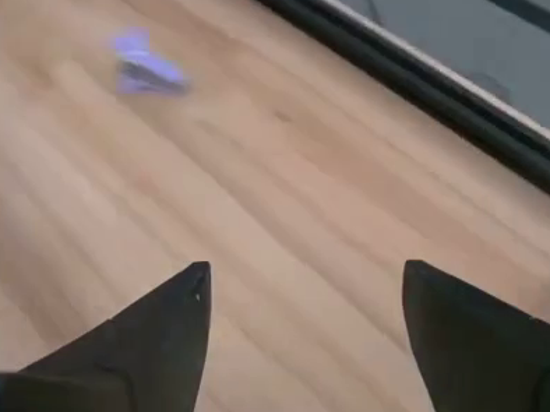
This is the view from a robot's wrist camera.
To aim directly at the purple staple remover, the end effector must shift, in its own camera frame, up.
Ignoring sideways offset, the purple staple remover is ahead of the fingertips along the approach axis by 24.9 centimetres.
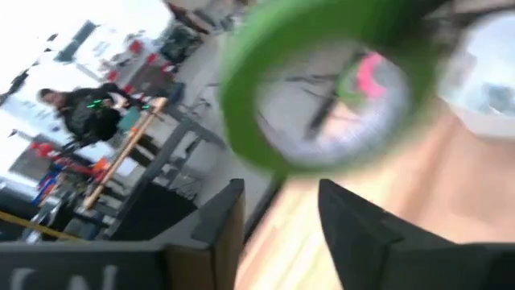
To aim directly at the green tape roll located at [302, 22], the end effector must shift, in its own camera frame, up.
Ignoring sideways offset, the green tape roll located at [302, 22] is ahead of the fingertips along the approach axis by 3.3 centimetres.
